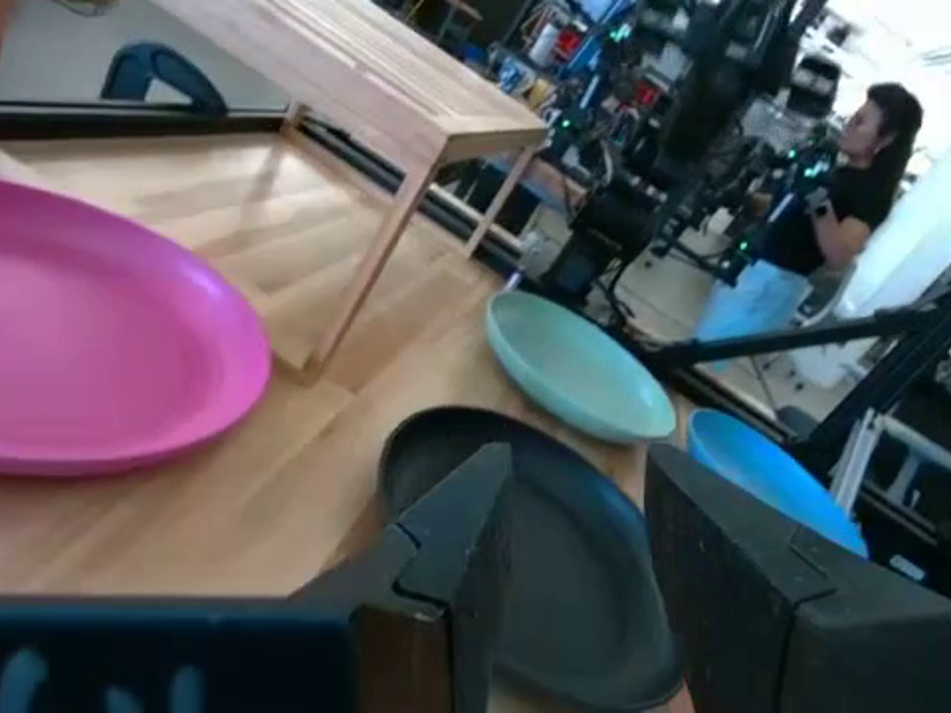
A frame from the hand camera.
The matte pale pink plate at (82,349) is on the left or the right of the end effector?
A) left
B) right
A) left

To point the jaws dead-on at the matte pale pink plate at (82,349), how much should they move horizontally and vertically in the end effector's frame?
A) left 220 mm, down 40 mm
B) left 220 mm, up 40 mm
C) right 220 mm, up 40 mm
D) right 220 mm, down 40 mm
A) left 220 mm, down 40 mm

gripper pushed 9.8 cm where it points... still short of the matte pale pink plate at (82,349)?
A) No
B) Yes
B) Yes

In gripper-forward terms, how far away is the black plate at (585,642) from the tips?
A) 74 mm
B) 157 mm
B) 157 mm

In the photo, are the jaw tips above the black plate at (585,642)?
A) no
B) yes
B) yes

